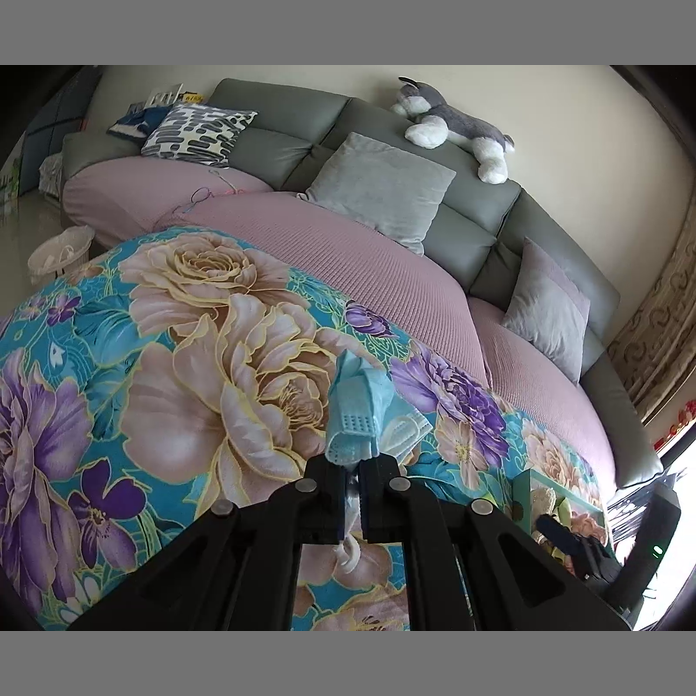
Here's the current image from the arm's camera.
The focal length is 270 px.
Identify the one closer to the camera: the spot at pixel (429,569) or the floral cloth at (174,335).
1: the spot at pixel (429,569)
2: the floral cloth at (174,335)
1
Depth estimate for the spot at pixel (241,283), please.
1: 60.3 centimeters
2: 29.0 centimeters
2
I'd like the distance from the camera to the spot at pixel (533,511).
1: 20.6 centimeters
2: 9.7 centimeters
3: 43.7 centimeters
1
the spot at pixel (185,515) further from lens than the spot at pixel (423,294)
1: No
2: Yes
1
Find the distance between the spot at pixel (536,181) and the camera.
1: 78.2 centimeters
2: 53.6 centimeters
1
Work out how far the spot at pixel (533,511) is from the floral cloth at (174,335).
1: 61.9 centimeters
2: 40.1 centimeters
2
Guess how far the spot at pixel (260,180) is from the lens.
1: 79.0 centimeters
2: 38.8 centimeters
1
